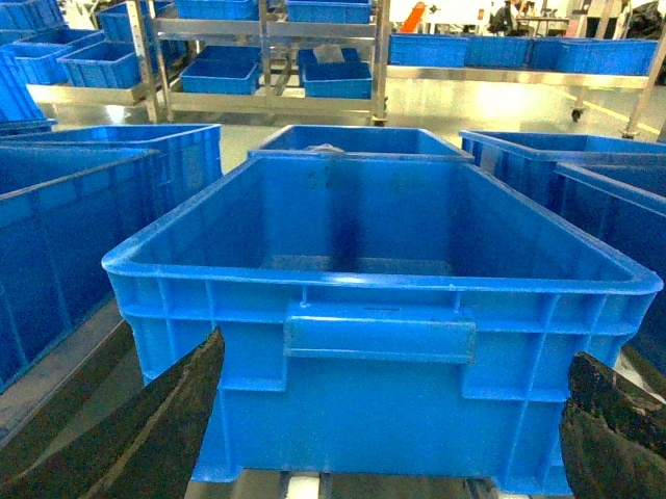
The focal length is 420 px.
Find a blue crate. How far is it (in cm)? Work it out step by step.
Location: (403, 300)
Edge pixels: (121, 312), (633, 332)
Size in the image = √((633 − 121)² + (332 − 312)²) = 512 px
True size ≈ 29.1 cm
Depth = focal length × true size / size in the image = 420 × 29.1 / 512 = 23.9 cm
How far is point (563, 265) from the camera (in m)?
0.32
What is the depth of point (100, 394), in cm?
38.6
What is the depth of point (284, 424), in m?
0.27
